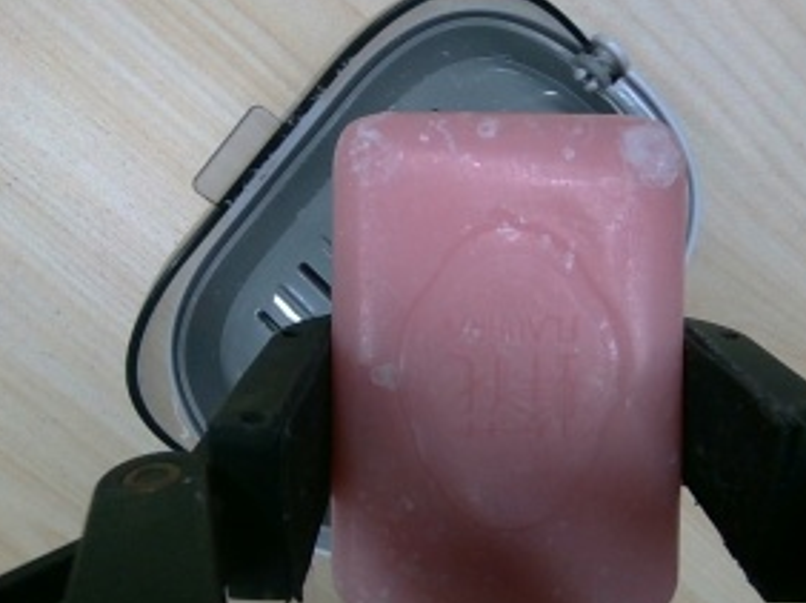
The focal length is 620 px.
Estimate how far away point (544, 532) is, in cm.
8.7
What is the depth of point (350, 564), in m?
0.09
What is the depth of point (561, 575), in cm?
8.8
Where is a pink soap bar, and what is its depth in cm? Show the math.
Location: (510, 304)
Edges: (334, 365), (677, 372)
Span in the image = √((677 - 334)² + (372 - 365)²) = 343 px
Real span ≈ 4.8 cm
Depth = focal length × real span / span in the image = 620 × 4.8 / 343 = 8.7 cm
